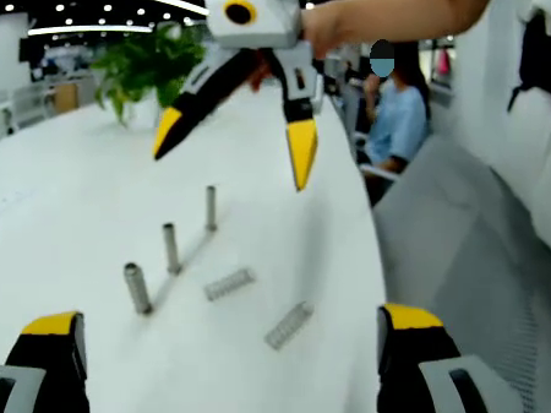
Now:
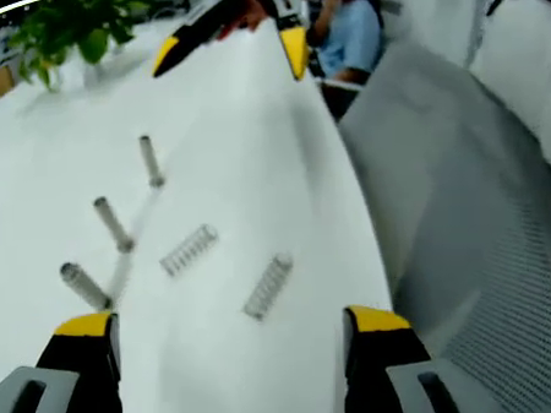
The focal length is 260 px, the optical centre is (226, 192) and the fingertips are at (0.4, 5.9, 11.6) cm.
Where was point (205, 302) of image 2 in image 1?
[235, 327]
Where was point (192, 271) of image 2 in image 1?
[229, 302]
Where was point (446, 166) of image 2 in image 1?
[457, 250]
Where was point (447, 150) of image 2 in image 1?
[463, 237]
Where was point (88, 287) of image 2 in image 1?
[140, 291]
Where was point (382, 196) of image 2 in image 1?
[403, 287]
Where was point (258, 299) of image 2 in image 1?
[279, 334]
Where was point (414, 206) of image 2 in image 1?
[426, 291]
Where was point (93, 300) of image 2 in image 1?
[139, 304]
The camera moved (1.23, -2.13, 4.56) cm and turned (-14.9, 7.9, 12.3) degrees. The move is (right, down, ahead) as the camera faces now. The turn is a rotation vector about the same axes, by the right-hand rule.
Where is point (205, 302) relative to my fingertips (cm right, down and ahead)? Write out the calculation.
In image 1: (235, 327)
Lens distortion: too large to triangulate
Estimated depth ≈ 17.8 cm
Right of the camera ≈ -1.6 cm
Down from the camera ≈ 8.0 cm
From the fingertips = (right, down, depth) - fingertips = (-1.6, 8.0, 17.8) - (0.4, 5.9, 11.6) = (-2.0, 2.1, 6.2) cm
Would closing now pinch that exact spot? no
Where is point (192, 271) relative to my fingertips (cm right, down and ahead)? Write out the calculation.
In image 1: (229, 302)
Lens distortion: too large to triangulate
Estimated depth ≈ 19.8 cm
Right of the camera ≈ -2.7 cm
Down from the camera ≈ 6.3 cm
From the fingertips = (right, down, depth) - fingertips = (-2.7, 6.3, 19.8) - (0.4, 5.9, 11.6) = (-3.1, 0.4, 8.2) cm
Would closing now pinch that exact spot? no
